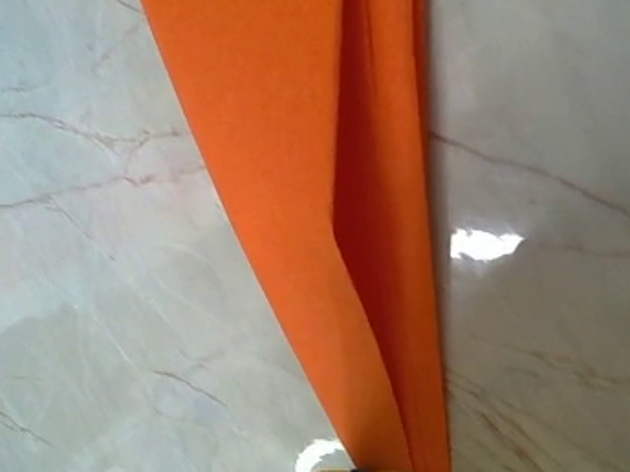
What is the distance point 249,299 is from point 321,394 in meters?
0.018

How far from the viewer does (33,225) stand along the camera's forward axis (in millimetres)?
137

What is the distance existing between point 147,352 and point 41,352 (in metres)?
0.046

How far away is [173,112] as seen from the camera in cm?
9.5

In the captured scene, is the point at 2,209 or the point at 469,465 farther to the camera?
the point at 2,209

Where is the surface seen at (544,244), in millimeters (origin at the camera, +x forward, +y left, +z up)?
(64, -21, -1)

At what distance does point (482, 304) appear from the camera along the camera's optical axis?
0.235ft

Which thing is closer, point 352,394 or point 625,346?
point 625,346

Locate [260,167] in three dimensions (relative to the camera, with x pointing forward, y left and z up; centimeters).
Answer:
(8.1, 0.6, 0.8)

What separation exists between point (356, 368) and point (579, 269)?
0.029 m

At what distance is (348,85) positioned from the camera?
0.069 m

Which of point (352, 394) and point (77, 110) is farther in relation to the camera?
point (77, 110)

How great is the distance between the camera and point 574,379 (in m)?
0.067

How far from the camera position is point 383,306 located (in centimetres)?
7.6

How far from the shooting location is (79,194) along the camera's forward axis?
121 mm

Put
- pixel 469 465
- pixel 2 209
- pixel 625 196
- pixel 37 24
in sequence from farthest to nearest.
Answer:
1. pixel 2 209
2. pixel 37 24
3. pixel 469 465
4. pixel 625 196

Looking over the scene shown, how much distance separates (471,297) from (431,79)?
0.022 metres

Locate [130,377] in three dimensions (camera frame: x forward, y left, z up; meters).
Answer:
(0.132, 0.033, -0.026)

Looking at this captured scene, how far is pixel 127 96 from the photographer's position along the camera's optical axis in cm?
10.1

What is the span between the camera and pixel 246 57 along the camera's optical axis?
7.7cm

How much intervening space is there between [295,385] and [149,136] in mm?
40

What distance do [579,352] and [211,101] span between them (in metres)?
0.048

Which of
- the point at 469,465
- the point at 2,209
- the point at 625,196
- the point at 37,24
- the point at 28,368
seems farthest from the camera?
the point at 28,368
